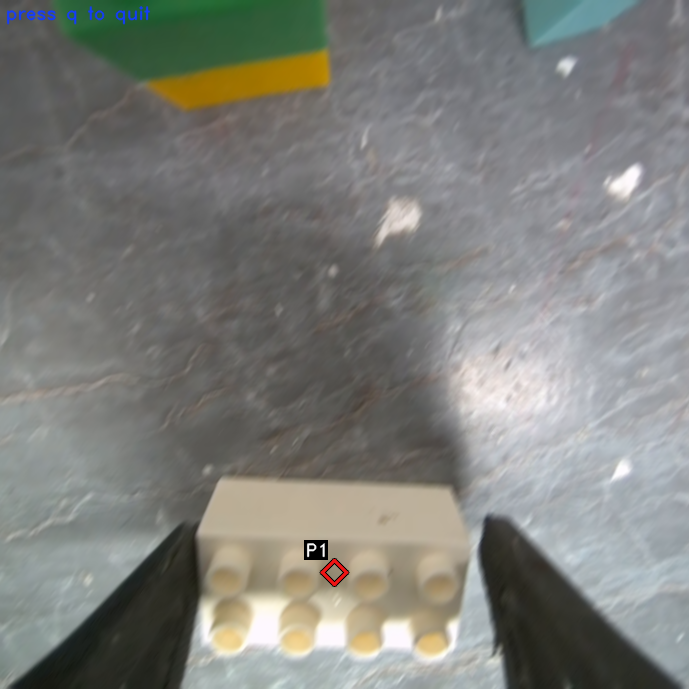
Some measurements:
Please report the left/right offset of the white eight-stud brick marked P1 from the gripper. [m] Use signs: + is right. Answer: -0.002
